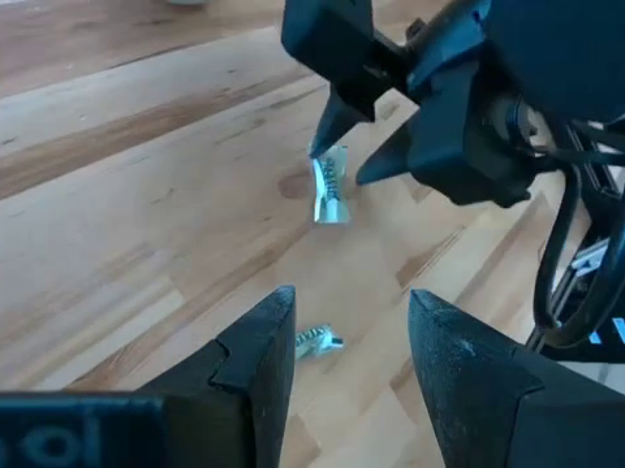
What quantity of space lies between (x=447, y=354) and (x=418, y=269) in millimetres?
272

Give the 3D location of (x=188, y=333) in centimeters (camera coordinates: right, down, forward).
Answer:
(-6.8, 5.4, 23.0)

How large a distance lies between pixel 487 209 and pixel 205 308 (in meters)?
0.309

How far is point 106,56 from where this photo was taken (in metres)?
0.236

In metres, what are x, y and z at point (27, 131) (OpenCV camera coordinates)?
(-0.139, -0.050, 0.206)

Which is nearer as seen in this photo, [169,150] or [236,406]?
[236,406]

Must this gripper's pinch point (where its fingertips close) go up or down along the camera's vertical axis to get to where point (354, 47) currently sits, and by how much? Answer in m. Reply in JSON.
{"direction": "up", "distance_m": 0.109}

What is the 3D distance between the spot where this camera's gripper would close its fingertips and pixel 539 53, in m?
0.108

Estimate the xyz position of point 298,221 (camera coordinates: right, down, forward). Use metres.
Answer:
(-0.009, -0.008, 0.287)

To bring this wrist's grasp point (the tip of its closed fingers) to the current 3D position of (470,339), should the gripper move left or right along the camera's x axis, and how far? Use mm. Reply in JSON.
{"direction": "right", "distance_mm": 17}

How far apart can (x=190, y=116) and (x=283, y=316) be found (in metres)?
0.204

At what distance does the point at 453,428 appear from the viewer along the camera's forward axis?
0.079 meters

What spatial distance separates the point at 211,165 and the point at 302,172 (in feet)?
0.222

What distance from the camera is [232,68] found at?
0.928 feet

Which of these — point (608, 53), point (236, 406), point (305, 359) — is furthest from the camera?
point (305, 359)

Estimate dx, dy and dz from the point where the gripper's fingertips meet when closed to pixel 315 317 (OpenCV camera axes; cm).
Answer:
(-1.0, 3.5, 16.9)

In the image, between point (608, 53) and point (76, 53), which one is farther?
point (76, 53)

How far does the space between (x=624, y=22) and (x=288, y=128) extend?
20.9cm

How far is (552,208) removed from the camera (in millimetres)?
508

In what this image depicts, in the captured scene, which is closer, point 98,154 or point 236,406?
point 236,406

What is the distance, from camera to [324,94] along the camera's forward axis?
12.87 inches

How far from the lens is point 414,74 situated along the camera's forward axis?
0.224m

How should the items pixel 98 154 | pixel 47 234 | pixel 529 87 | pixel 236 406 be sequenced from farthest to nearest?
pixel 98 154 → pixel 47 234 → pixel 529 87 → pixel 236 406

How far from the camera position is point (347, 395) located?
11.02 inches

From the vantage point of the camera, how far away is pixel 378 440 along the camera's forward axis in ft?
0.941

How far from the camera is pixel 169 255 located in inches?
9.18

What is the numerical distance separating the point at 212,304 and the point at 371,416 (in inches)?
5.42
